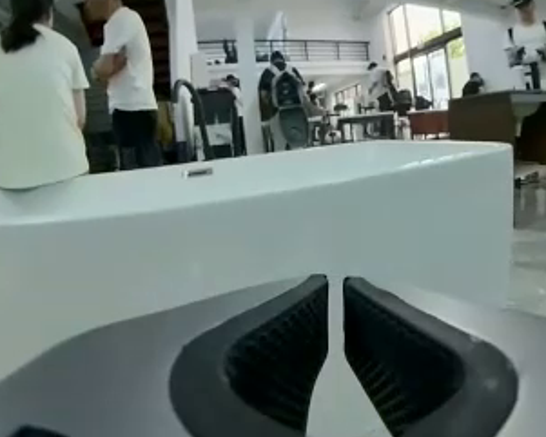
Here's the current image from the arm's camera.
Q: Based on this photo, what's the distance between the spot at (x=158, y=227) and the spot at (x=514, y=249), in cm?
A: 132.6 centimetres
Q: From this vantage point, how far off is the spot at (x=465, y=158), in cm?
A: 38.6 centimetres
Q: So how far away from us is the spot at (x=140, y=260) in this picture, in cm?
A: 34.8 centimetres
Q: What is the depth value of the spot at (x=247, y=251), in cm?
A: 36.7 centimetres
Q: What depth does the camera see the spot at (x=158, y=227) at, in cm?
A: 34.1 centimetres
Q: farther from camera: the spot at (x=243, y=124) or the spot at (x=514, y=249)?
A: the spot at (x=243, y=124)
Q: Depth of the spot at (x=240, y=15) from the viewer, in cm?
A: 272.6 centimetres
